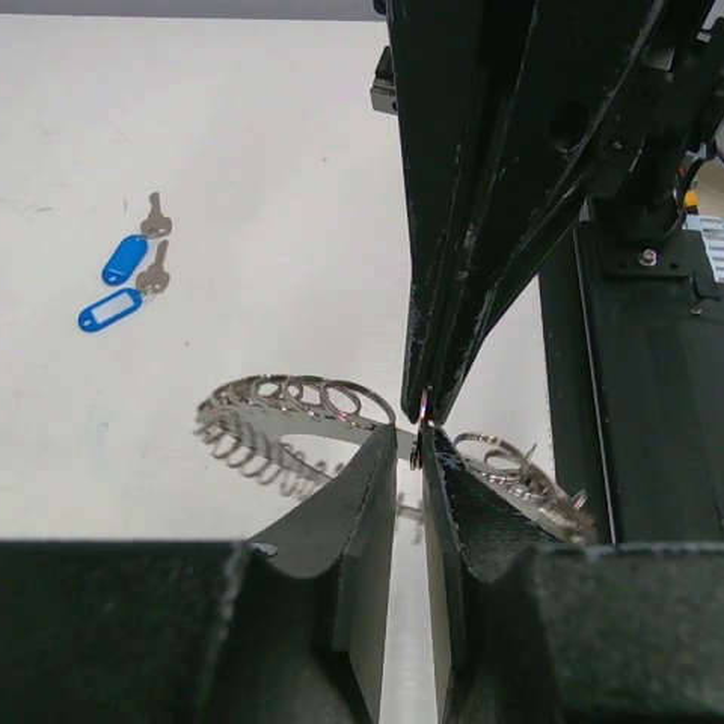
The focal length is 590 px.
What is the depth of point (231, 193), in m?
0.503
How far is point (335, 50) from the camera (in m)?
0.607
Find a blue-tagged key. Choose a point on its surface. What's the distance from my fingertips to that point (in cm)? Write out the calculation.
Where the fingertips would meet: at (406, 439), depth ≈ 14.9 cm
Blue-tagged key: at (119, 267), depth ≈ 46.1 cm
Forward = object depth - fingertip depth = 46.1 - 14.9 = 31.2 cm
Right of the fingertips ≈ -22.9 cm
Down from the fingertips ≈ -9.9 cm
Straight-line distance = √(forward² + right² + down²) = √(31.2² + (-22.9)² + (-9.9)²) = 39.9 cm
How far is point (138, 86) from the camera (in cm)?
57.8
